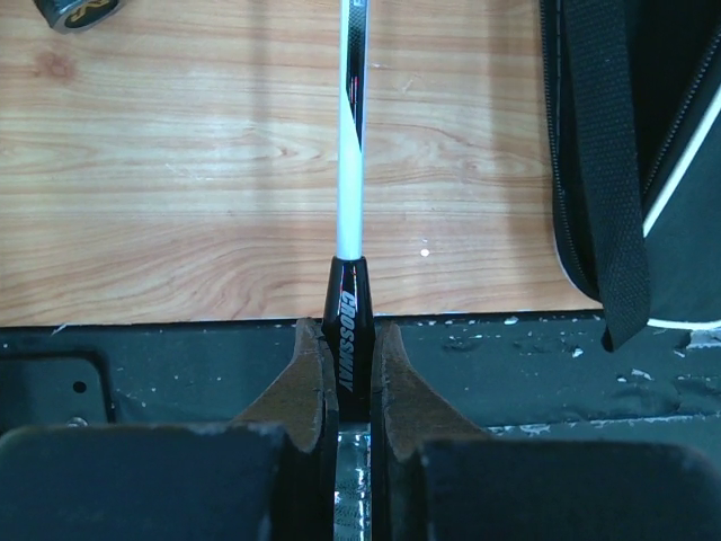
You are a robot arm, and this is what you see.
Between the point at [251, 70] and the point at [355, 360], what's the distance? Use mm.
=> Estimated: 154 mm.
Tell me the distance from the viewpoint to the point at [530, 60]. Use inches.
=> The camera is 8.8 in from the point at [530, 60].
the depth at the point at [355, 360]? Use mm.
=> Somewhere near 111 mm.
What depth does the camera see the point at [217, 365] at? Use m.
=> About 0.243 m.
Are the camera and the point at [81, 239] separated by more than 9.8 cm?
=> Yes.
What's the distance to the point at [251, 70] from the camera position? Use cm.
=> The camera is 21.2 cm from the point at [251, 70].
